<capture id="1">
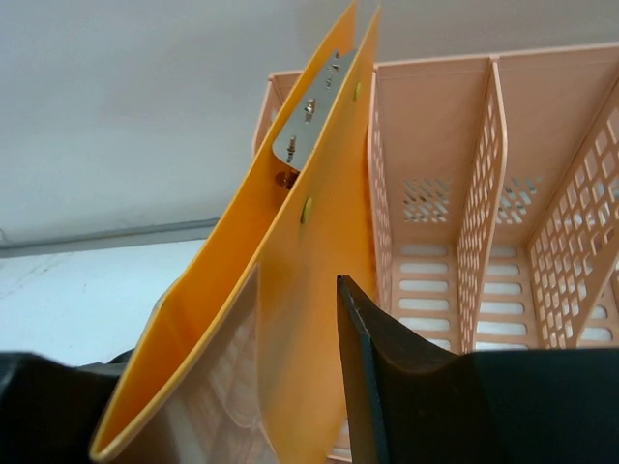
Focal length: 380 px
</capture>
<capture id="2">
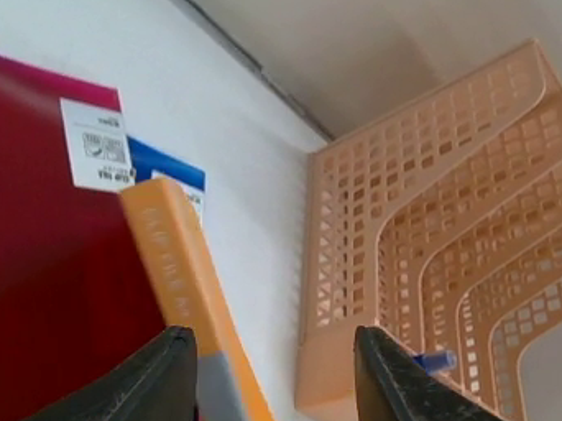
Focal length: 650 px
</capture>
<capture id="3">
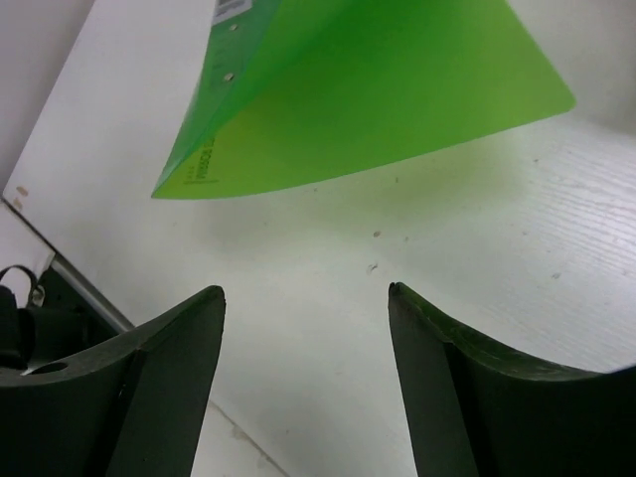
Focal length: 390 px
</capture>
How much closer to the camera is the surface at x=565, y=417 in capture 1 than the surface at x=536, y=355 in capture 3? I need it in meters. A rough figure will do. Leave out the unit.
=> 0.23
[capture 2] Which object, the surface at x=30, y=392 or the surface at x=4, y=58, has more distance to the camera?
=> surface at x=4, y=58
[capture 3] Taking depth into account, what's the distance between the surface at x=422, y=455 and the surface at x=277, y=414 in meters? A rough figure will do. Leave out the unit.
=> 0.25
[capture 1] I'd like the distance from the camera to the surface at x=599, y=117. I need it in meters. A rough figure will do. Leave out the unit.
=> 0.27
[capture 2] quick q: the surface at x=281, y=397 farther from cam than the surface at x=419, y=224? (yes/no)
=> no
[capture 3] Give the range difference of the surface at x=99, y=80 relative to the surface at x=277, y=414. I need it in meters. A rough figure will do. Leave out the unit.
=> 0.17
